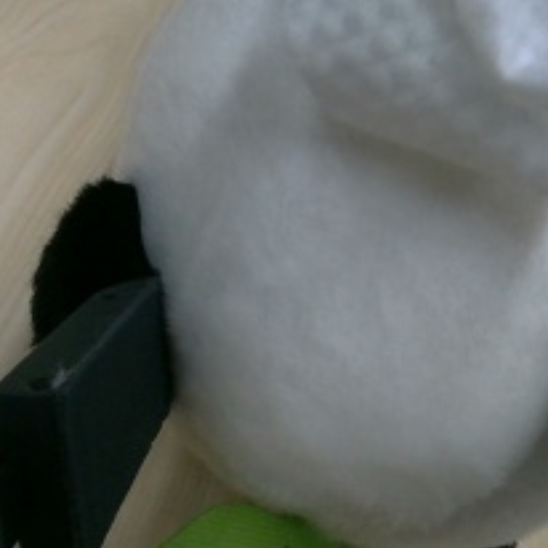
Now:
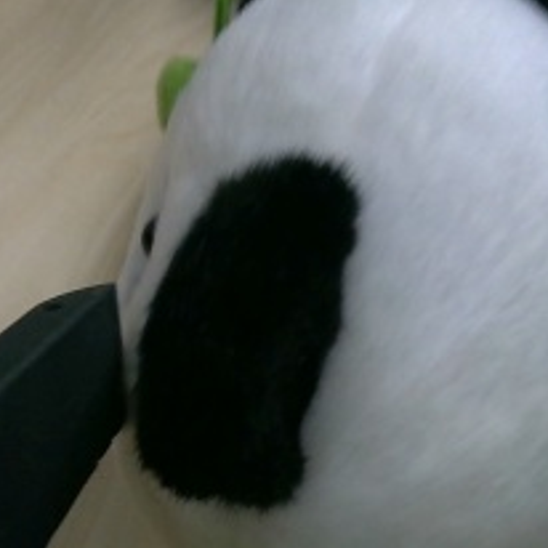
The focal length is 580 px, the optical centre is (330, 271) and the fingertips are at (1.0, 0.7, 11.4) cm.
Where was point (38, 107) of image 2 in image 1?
out of view
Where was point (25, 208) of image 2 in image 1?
out of view
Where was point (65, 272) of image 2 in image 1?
out of view
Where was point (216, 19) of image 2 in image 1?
out of view
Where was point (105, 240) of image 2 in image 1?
[35, 170]
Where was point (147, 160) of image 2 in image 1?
[92, 84]
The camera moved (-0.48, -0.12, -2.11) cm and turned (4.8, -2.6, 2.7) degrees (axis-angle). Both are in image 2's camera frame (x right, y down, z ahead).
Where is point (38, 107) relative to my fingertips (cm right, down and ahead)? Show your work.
In image 1: out of view, so can't triangulate
Depth ≈ 24.5 cm
Right of the camera = (x − centre x) × depth / focal length = (38 − 330) × 24.5 / 580 = -12.3 cm
Down from the camera = (y − centre y) × depth / focal length = (107 − 271) × 24.5 / 580 = -6.9 cm
Offset = (right, down, depth) − fingertips = (-12.3, -6.9, 24.5) − (1.0, 0.7, 11.4) = (-13.3, -7.6, 13.1) cm
Is that point where the fingertips would close? no
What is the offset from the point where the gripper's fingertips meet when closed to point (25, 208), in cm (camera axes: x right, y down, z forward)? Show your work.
In image 1: out of view, so can't triangulate
Depth ≈ 21.2 cm
Right of the camera = (x − centre x) × depth / focal length = (25 − 330) × 21.2 / 580 = -11.1 cm
Down from the camera = (y − centre y) × depth / focal length = (208 − 271) × 21.2 / 580 = -2.3 cm
Offset = (right, down, depth) − fingertips = (-11.1, -2.3, 21.2) − (1.0, 0.7, 11.4) = (-12.1, -3.0, 9.8) cm
Is that point where the fingertips would close? no
